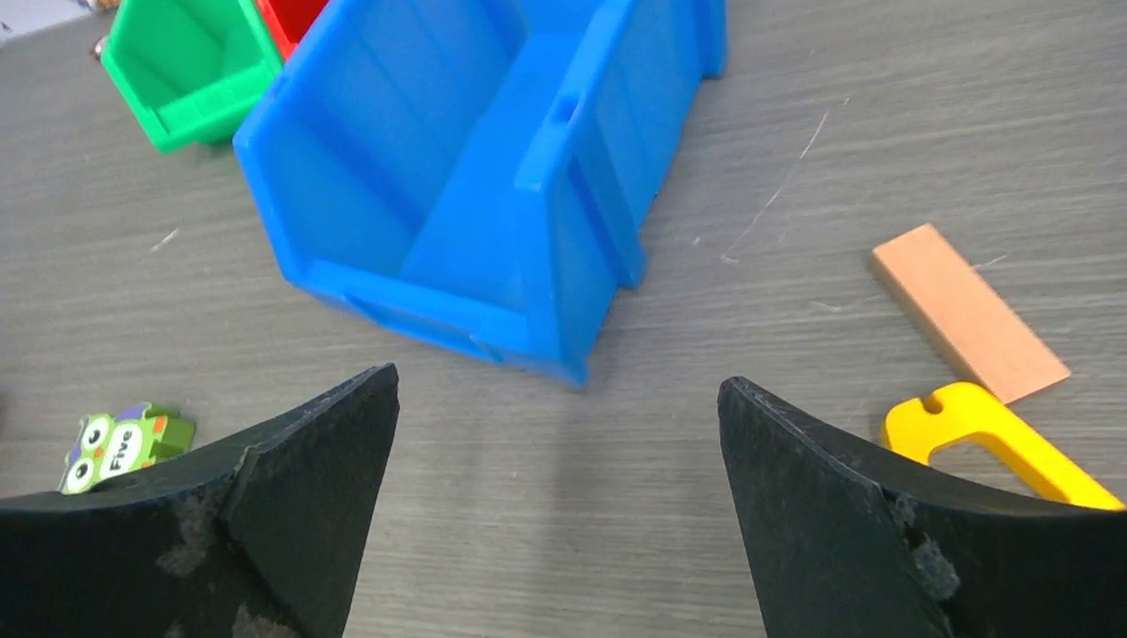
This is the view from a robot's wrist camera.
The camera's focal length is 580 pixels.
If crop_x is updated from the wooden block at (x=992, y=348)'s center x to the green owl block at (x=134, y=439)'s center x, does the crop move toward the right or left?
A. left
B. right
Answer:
A. left
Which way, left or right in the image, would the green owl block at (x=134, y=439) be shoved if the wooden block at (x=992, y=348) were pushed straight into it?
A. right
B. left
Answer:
B. left
